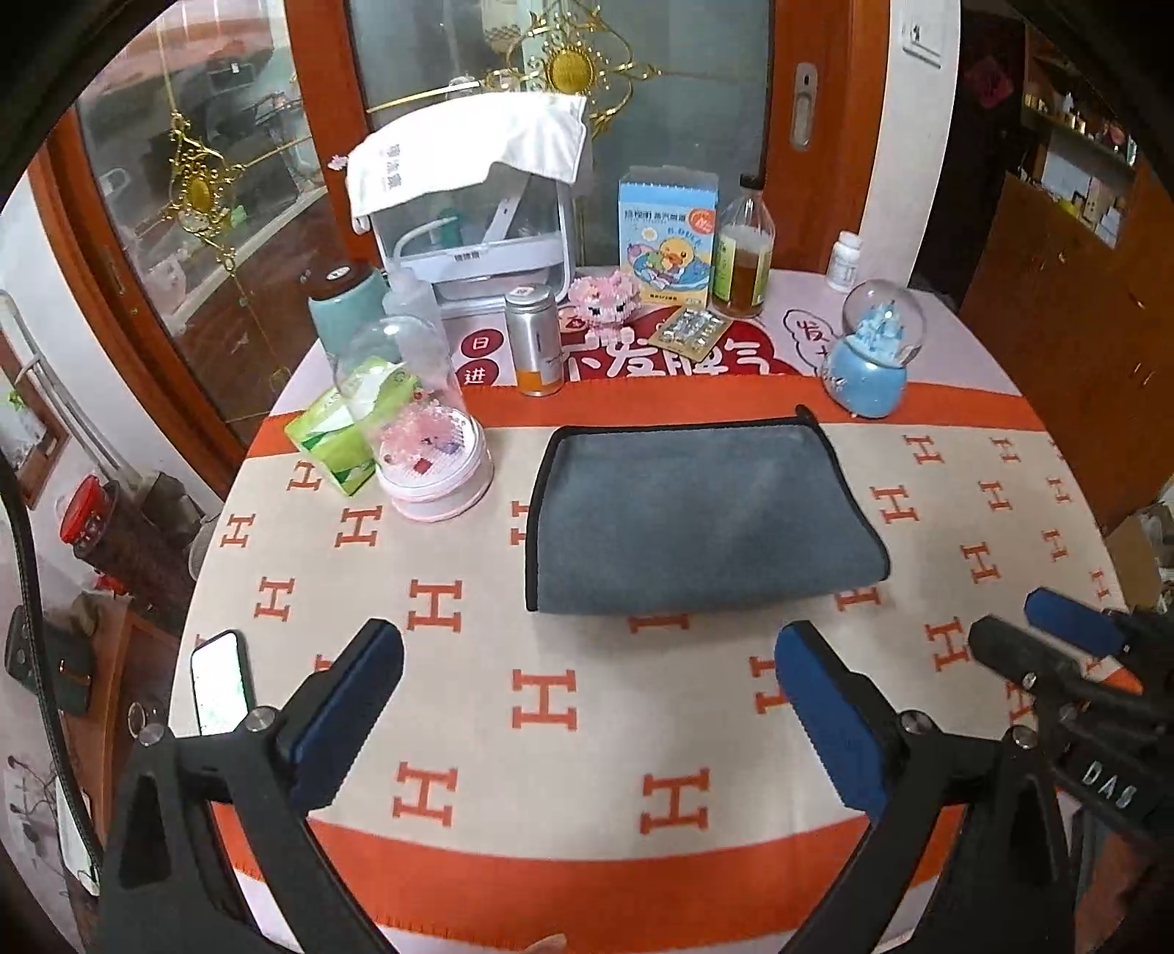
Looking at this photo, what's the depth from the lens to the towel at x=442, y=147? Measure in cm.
37.9 cm or so.
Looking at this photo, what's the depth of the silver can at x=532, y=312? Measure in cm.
40.4 cm or so.
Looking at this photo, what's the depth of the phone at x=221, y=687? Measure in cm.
28.7 cm or so.
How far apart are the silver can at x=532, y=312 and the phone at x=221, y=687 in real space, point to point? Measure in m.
Somewhere around 0.464 m.
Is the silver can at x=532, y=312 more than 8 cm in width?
no
